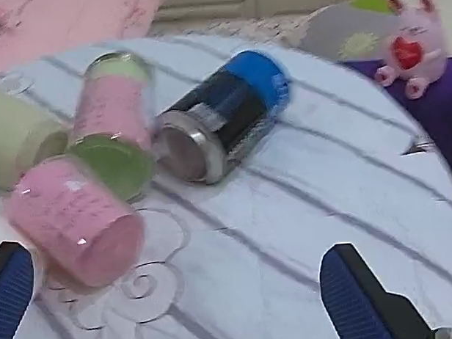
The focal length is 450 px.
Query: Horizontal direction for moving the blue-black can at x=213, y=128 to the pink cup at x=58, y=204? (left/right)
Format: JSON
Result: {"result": "left"}
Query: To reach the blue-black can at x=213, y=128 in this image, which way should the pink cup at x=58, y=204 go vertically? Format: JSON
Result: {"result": "up"}
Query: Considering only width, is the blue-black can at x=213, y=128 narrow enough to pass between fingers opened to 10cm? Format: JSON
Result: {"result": true}
